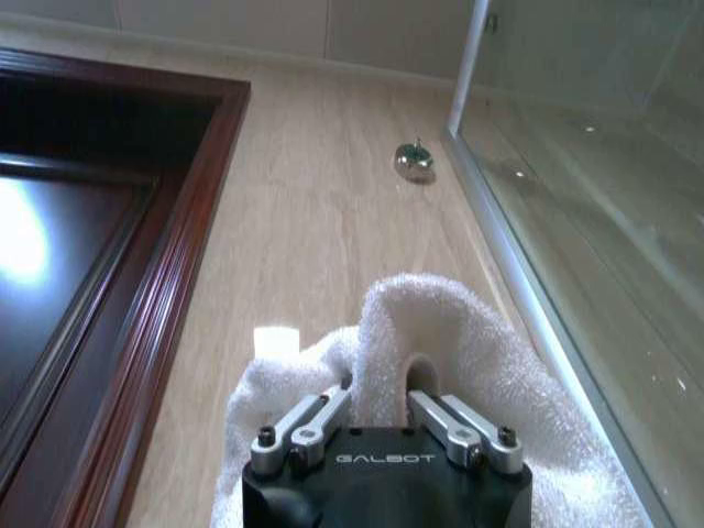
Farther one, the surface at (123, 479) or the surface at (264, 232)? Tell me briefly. The surface at (264, 232), I'd say.
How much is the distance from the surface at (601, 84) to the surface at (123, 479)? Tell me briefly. roughly 666 mm
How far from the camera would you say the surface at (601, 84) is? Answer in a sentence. That's 492 mm.
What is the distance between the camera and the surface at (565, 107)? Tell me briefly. 565 mm.
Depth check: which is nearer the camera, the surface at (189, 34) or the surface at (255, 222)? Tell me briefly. Going with the surface at (255, 222).
